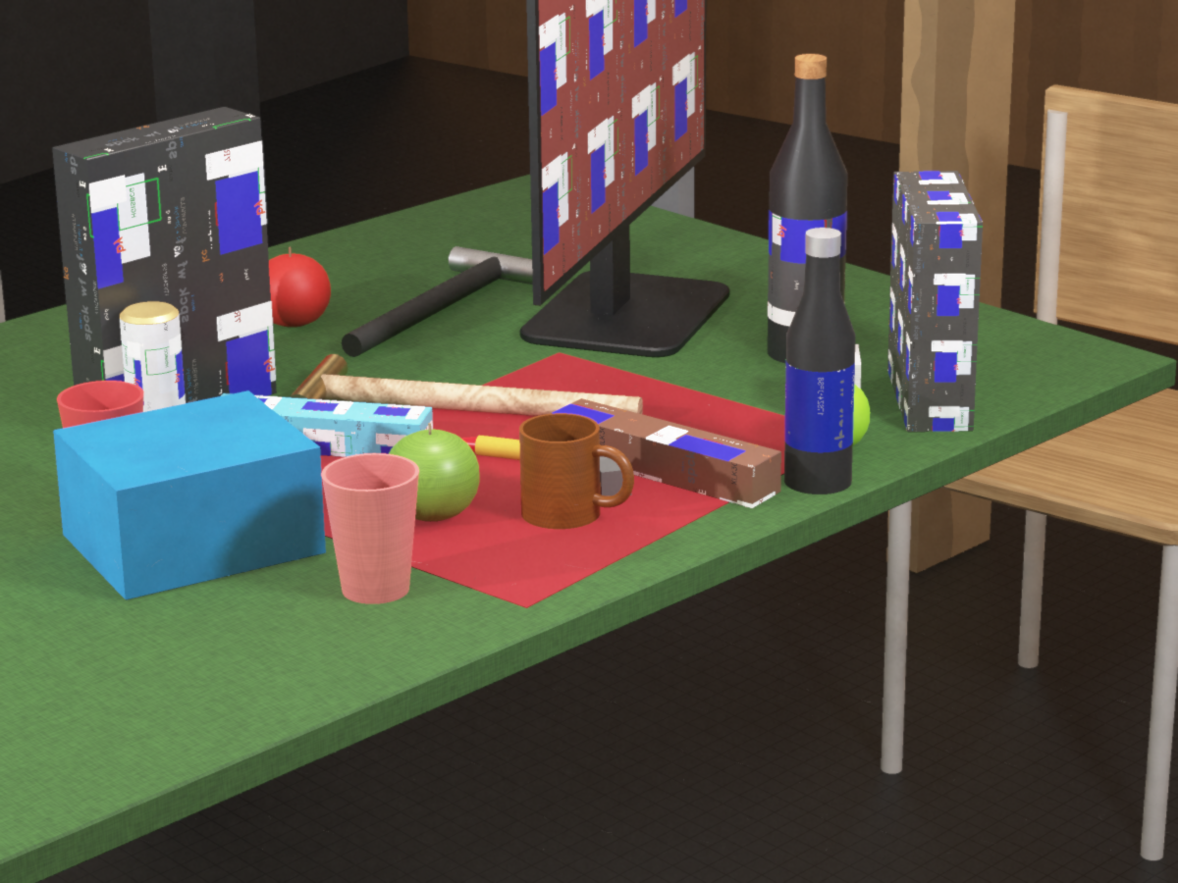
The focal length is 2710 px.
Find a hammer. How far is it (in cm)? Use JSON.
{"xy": [441, 295], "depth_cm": 282.6}
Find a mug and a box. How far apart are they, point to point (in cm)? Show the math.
Mug: at (565, 471), depth ≈ 229.9 cm
Box: at (934, 300), depth ≈ 246.7 cm
Difference across the image ≈ 36.7 cm
Depth difference = 246.7 - 229.9 = 16.8 cm
Straight-line distance = √(difference across the image² + depth difference²) = √(36.7² + 16.8²) = 40.4 cm
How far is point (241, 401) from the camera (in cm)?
233.8
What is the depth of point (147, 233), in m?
2.47
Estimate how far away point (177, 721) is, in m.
2.01
